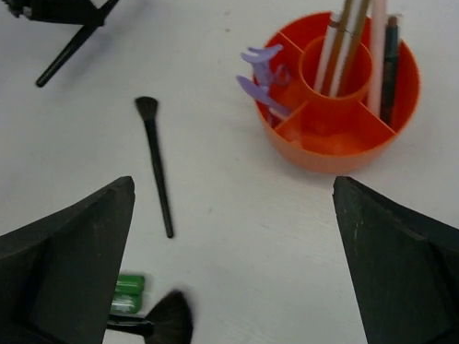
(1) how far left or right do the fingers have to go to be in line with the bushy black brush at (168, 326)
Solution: I'd say 6.6 centimeters left.
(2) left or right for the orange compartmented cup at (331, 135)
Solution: Right, that's it.
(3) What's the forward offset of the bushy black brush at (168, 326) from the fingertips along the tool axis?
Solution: 1.2 centimeters along the approach axis.
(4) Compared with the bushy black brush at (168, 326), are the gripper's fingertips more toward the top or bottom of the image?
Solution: The gripper's fingertips are closer to the top edge than the bushy black brush at (168, 326).
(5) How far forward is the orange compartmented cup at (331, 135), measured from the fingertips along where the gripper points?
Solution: Estimated 16.0 centimeters.
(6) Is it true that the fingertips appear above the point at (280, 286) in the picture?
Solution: Yes.
